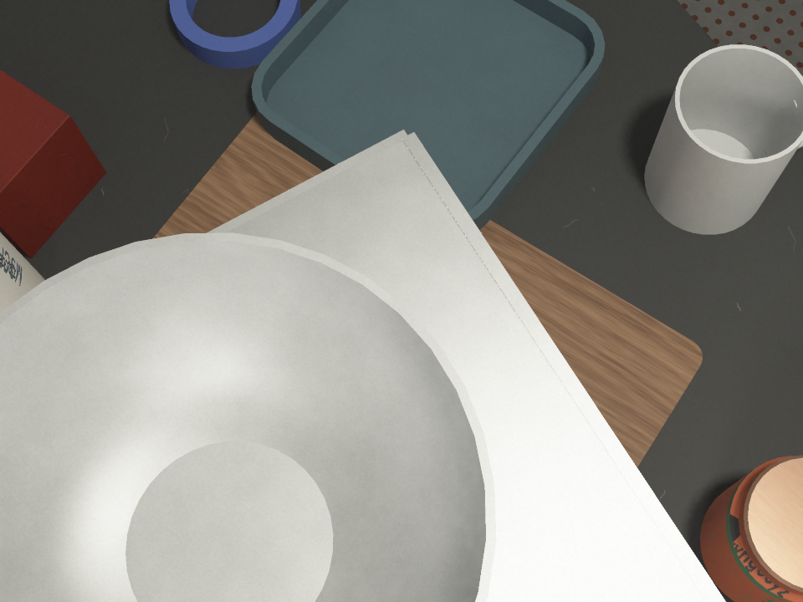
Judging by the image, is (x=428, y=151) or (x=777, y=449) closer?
(x=777, y=449)

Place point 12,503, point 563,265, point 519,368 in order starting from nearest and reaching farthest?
1. point 12,503
2. point 519,368
3. point 563,265

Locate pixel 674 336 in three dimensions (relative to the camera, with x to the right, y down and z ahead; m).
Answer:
(0.195, 0.025, 0.764)

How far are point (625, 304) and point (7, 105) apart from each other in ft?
1.51

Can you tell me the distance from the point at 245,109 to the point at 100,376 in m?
0.49

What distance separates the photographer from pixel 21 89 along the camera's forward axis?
0.75 m

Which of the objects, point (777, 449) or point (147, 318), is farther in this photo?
point (777, 449)

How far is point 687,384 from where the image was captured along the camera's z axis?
75.2 centimetres

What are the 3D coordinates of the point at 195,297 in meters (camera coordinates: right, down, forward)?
(-0.073, -0.001, 0.377)

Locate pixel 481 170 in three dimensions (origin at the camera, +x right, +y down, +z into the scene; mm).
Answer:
(61, -99, 812)

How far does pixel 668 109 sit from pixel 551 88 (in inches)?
5.17

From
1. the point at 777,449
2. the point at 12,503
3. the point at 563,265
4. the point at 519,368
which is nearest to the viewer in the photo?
the point at 12,503

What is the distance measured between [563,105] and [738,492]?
316 mm

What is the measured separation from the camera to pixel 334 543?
38.3 cm

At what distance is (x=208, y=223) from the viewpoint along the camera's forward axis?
808mm

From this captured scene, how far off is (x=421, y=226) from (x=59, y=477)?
0.17 meters

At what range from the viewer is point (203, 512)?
388 millimetres

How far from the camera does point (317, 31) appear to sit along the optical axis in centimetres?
85.5

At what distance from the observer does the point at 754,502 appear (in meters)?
0.62

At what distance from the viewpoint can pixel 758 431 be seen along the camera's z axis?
0.74 m

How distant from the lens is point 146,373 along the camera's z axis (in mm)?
390

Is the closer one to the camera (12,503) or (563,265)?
(12,503)

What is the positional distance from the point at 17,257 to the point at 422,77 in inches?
13.18
